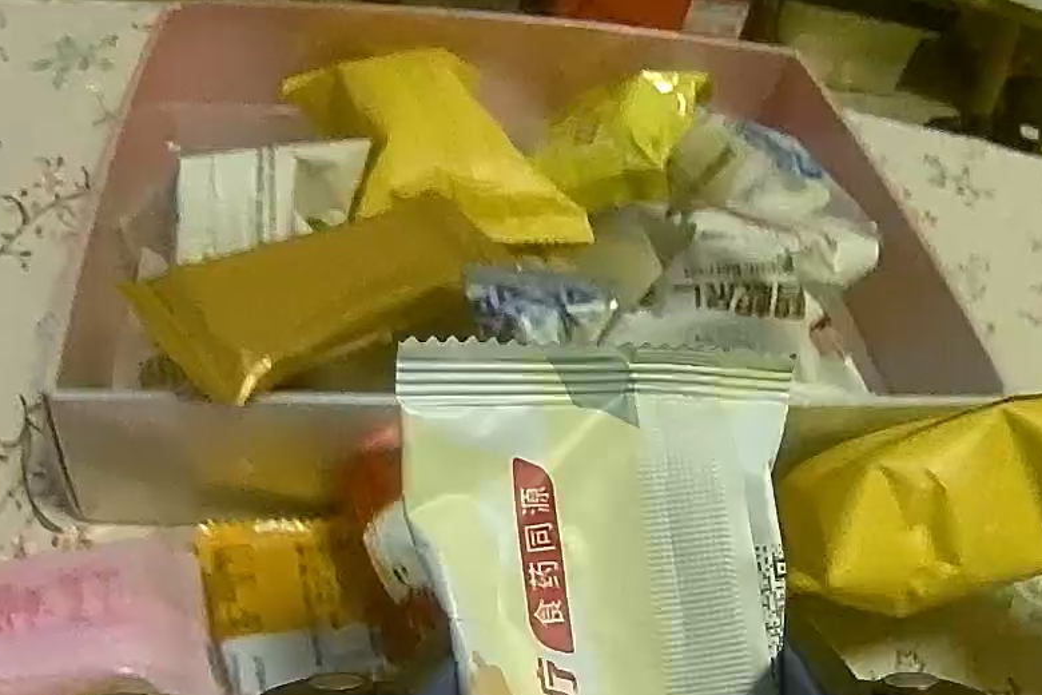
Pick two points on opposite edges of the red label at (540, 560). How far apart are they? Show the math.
Physical span ≈ 2.7 cm
Opposite edges: (528, 461), (552, 648)
Span in the image = √((552 − 528)² + (648 − 461)²) = 189 px
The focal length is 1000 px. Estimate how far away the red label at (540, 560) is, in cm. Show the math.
Distance from the camera = focal length × physical span / span in the image = 1000 × 2.7 / 189 = 14.3 cm
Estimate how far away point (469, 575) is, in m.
0.135
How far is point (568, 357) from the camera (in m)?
0.146
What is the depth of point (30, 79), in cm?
33.6
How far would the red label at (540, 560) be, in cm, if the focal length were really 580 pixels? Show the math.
Distance from the camera = focal length × physical span / span in the image = 580 × 2.7 / 189 = 8.3 cm
